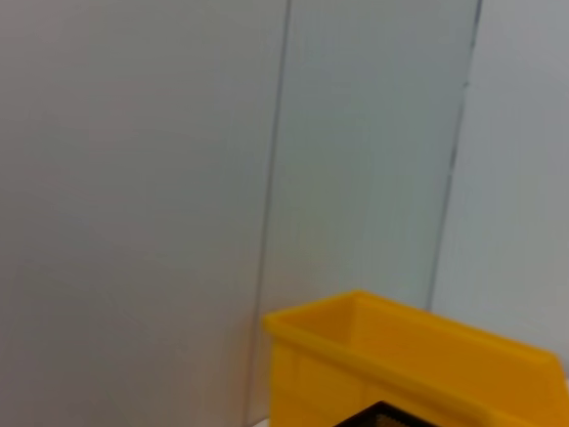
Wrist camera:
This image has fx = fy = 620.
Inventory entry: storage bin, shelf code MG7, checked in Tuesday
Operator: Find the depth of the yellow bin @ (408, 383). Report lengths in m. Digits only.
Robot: 0.410
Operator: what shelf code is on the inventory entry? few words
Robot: Shelf code MG7
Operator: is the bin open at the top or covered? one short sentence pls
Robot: It's open at the top.
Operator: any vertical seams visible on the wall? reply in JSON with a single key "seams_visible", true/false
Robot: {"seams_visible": true}
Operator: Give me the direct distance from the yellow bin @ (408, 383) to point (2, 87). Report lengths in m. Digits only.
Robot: 0.298
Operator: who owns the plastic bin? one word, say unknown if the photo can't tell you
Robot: Unknown
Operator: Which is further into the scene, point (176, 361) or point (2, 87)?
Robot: point (176, 361)
